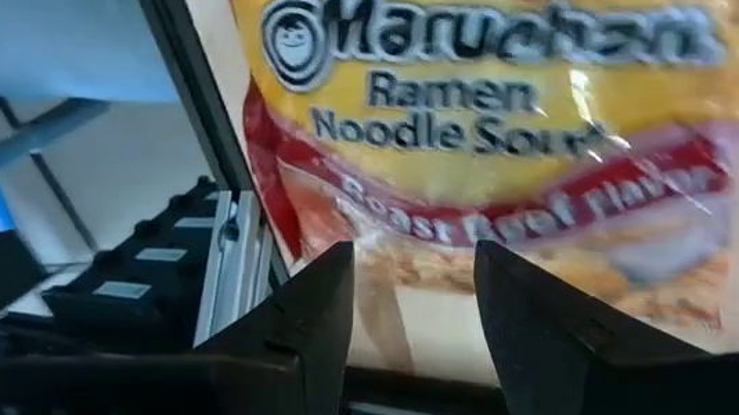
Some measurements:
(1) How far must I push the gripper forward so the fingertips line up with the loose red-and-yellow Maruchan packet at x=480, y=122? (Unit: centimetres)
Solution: around 2.7 centimetres
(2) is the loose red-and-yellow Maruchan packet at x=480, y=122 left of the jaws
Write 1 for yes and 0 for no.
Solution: 0
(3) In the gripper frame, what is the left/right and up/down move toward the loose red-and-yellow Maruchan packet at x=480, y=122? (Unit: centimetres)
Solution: right by 1.6 centimetres, up by 3.0 centimetres
